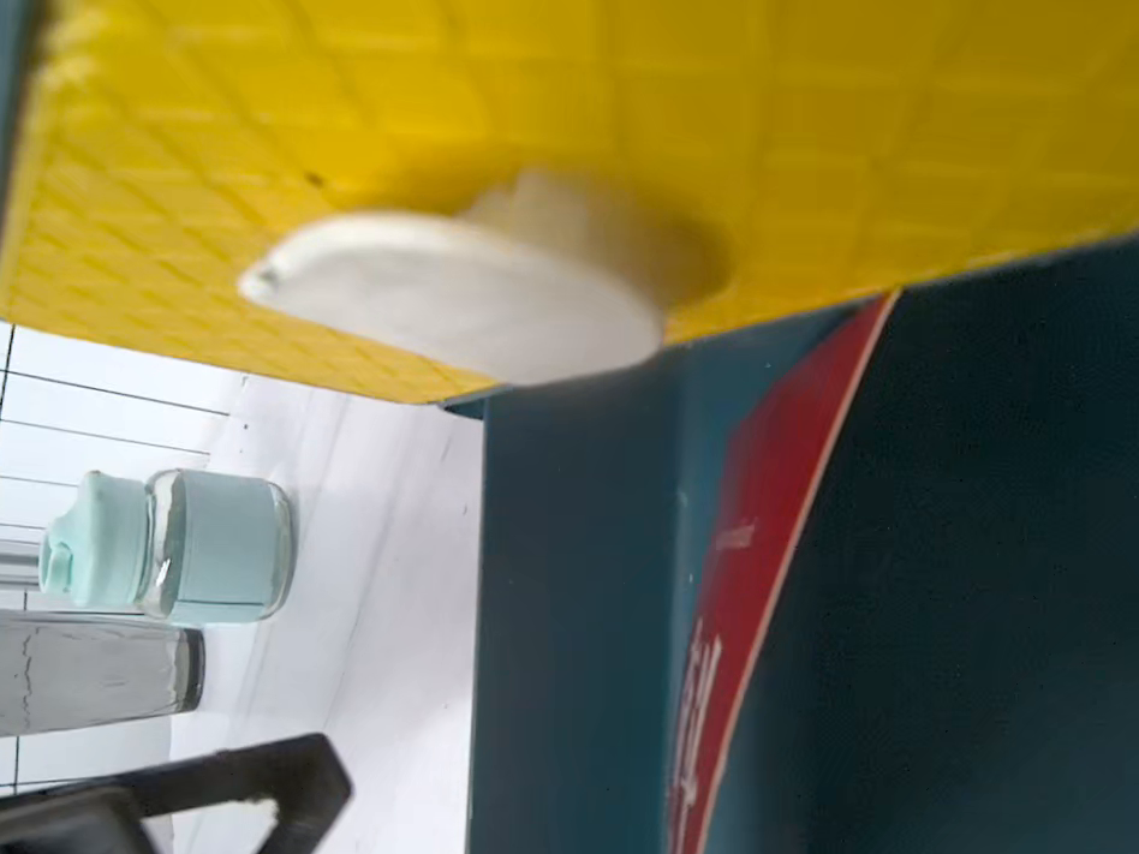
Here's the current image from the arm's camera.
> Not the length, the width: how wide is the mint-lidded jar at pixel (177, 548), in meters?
0.076 m
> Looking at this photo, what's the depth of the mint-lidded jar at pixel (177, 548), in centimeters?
43.2 cm
